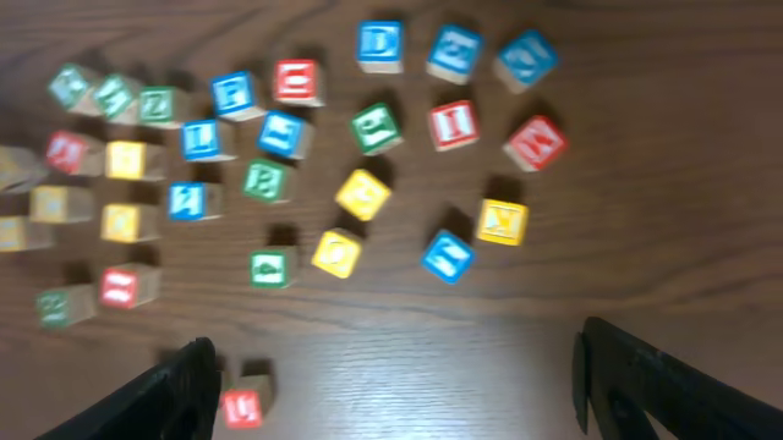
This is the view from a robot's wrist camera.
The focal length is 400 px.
the yellow cube at pixel (x=362, y=194) ahead of fingertips along the tool axis (millimeters): 214
side shift to align with the yellow cube at pixel (x=362, y=194) (millimeters; use signs: + is right): -21
